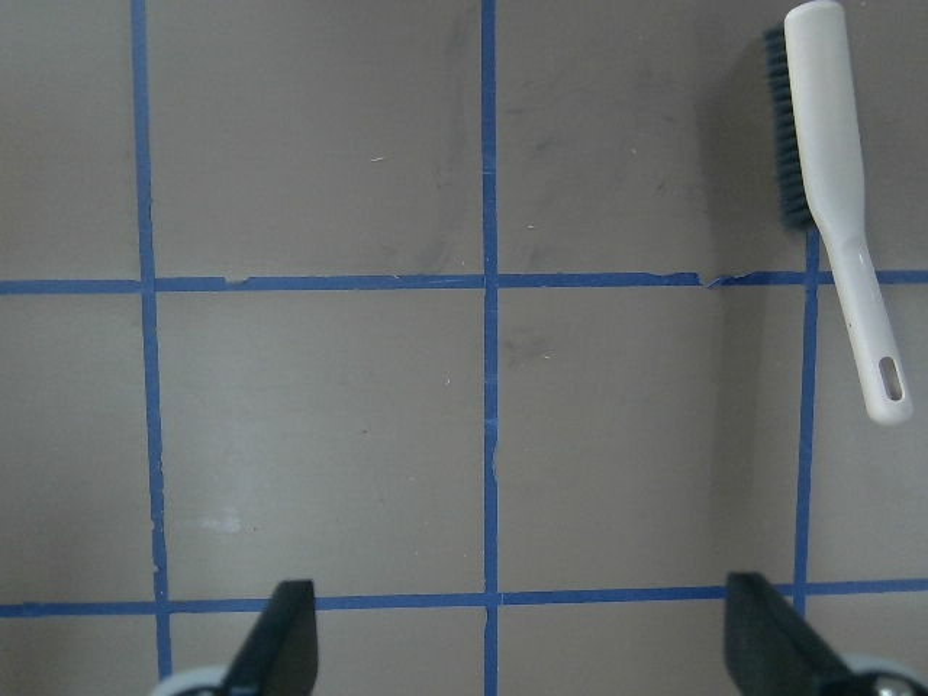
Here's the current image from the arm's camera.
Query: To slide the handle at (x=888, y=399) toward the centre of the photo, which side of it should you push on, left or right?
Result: right
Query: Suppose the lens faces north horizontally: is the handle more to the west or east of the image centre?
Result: east
